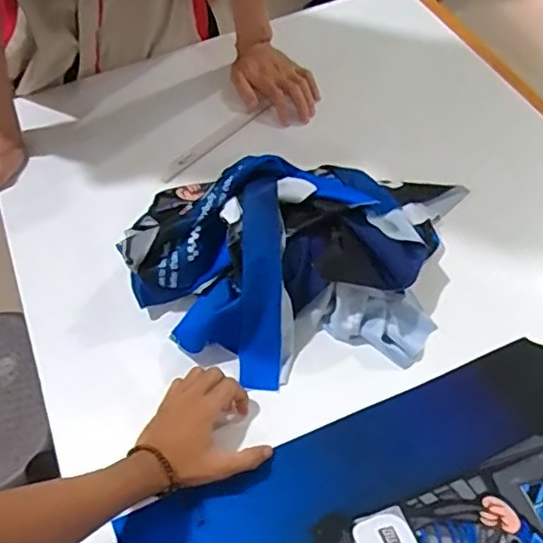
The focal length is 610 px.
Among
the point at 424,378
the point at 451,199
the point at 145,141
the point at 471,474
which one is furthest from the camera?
the point at 145,141

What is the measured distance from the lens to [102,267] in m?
0.809

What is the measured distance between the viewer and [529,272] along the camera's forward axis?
33.30 inches

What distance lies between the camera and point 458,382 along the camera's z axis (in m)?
0.658

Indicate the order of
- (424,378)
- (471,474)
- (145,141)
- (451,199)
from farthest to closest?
(145,141), (451,199), (424,378), (471,474)

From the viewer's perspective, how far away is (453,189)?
81.2 cm

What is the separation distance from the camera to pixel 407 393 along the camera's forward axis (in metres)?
0.658

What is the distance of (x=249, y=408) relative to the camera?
0.663m

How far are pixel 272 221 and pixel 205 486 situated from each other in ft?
0.949

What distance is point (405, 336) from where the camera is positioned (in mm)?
693

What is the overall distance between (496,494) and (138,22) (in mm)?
791

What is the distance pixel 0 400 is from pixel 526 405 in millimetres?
875

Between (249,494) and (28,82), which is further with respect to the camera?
(28,82)

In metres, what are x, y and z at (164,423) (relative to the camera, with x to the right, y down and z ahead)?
(-0.111, 0.159, 0.636)

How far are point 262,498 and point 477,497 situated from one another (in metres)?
0.211

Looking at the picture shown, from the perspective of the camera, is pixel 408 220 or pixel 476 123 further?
pixel 476 123

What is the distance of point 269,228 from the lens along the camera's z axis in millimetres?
682

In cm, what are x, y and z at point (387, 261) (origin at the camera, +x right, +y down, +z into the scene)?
(13.2, -1.1, 69.7)

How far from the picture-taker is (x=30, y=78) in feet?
3.074

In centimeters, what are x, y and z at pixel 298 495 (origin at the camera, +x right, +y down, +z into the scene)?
(2.7, 22.4, 60.6)

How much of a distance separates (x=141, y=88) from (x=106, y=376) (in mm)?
483

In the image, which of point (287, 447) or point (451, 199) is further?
point (451, 199)

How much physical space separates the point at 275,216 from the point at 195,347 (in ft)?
0.576
